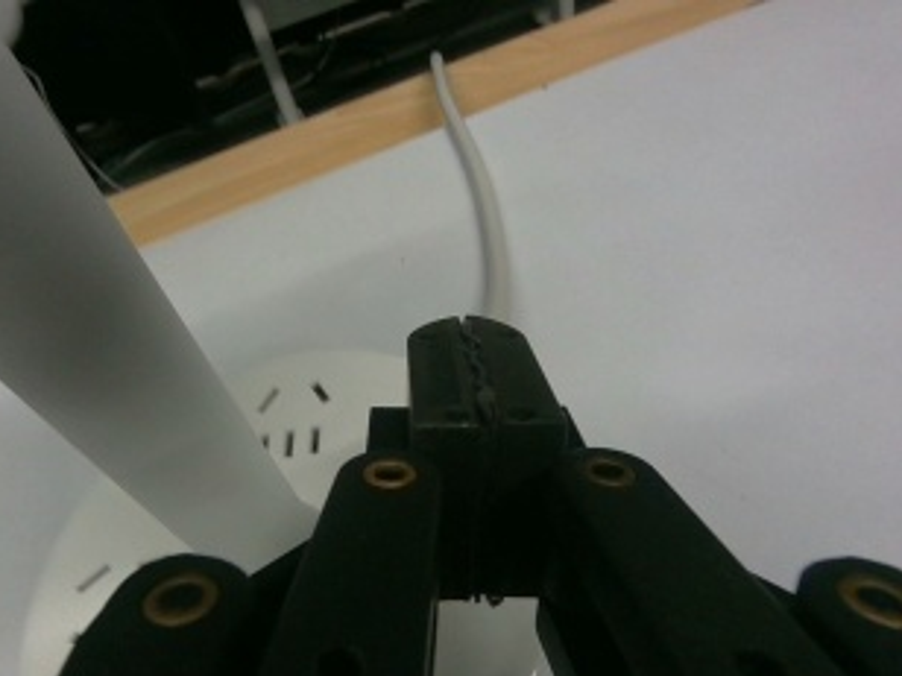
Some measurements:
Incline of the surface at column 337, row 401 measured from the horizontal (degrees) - 3 deg
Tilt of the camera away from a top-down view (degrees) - 43 deg
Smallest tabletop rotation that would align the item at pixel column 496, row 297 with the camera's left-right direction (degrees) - 83 deg
